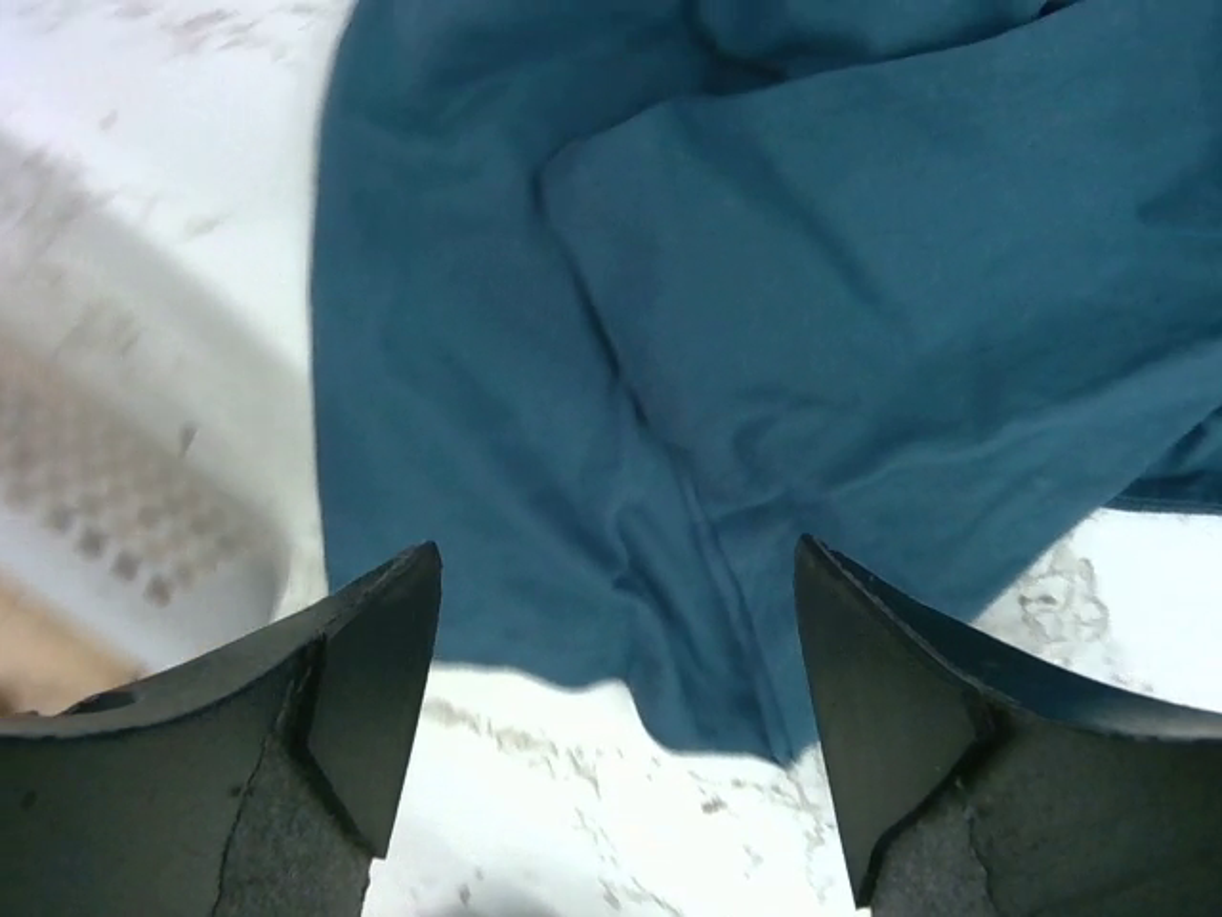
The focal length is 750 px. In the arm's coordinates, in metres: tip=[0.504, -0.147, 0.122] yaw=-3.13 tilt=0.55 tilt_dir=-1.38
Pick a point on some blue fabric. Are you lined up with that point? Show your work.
Blue fabric: at (694, 285)
Going straight down, the gripper lands at: (650, 419)
Offset right in the image ≈ 0.013 m
Offset up in the image ≈ 0.043 m
Image right, in the arm's axes = (cos(yaw), sin(yaw)) = (cos(-3.13), sin(-3.13)) = (-1.000, -0.012)
Image up, in the arm's axes = (-sin(yaw), cos(yaw)) = (0.012, -1.000)
Move = offset right · image right + offset up · image up = 0.013 · (-1.000, -0.012) + 0.043 · (0.012, -1.000) = (-0.012, -0.043) m
New position = tip + move = (0.504, -0.147) + (-0.012, -0.043) = (0.492, -0.190) m
Distance to move = √((-0.012)² + (-0.043)²) = 0.045 m
Lined up (within 0.02 m)? 0.045 ≥ 0.02, so no
